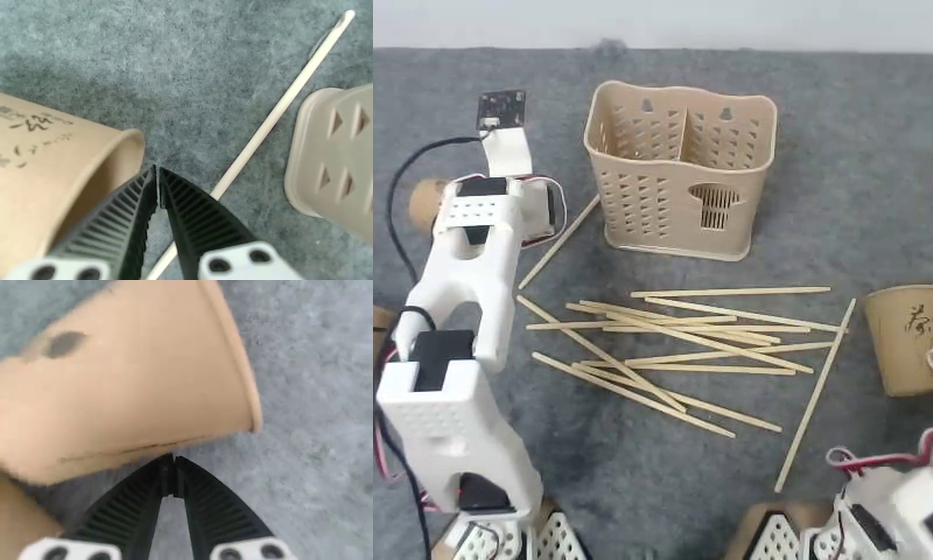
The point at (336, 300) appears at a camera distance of fourteen centimetres.
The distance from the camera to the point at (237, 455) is fifteen centimetres.
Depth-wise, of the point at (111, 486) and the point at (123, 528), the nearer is the point at (123, 528).
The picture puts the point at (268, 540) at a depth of eight centimetres.
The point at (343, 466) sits fifteen centimetres from the camera.
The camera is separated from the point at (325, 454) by fifteen centimetres.
